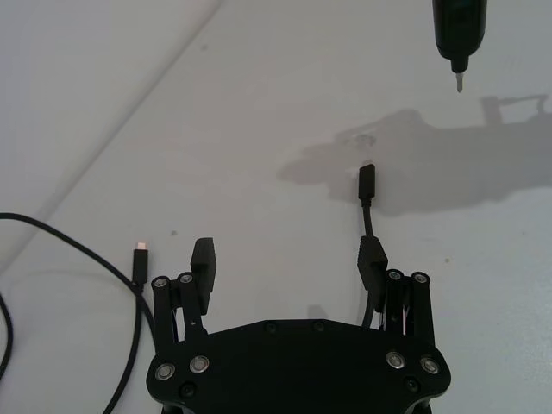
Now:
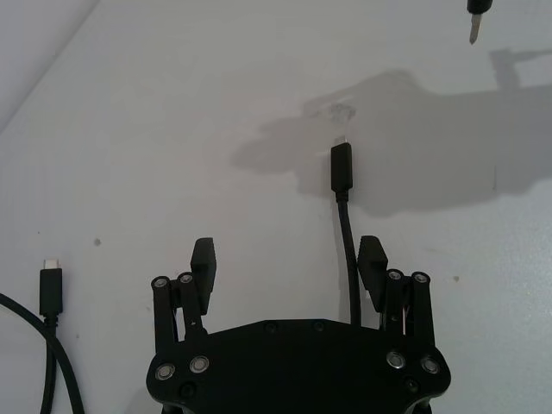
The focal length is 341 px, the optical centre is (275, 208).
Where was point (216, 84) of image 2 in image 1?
[271, 119]
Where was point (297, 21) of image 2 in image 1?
[335, 73]
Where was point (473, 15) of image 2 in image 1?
[456, 74]
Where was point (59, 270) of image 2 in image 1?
[146, 251]
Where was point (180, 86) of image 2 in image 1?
[243, 120]
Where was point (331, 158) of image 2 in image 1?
[359, 175]
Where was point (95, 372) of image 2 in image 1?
hidden
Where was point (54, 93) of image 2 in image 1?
[146, 124]
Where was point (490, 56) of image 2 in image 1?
[480, 101]
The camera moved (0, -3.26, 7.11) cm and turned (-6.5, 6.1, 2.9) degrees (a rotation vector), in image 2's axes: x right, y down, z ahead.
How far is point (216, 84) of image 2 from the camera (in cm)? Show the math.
Same point in image 1: (271, 119)
Lens distortion: small
With the camera's turn undone = (271, 119) rotated by (6.5, -6.1, -2.9) degrees = (228, 77)
Parallax in x = 228 - 216 = 12 px
Pixels from centre = 228 - 275 = -47 px
Depth = (focal length × move right - pixels from centre × move ahead) / parallax = (341 × 0 - (-47) × 7.11) / 12 = (0 - (-334.17)) / 12 = 334.17 / 12 = 27.8 cm
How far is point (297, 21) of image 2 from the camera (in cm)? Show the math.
Same point in image 1: (335, 73)
Lens distortion: small
With the camera's turn undone = (335, 73) rotated by (6.5, -6.1, -2.9) degrees = (292, 26)
Parallax in x = 292 - 297 = -5 px, too small to triangulate
Estimated depth ≈ 27.2 cm
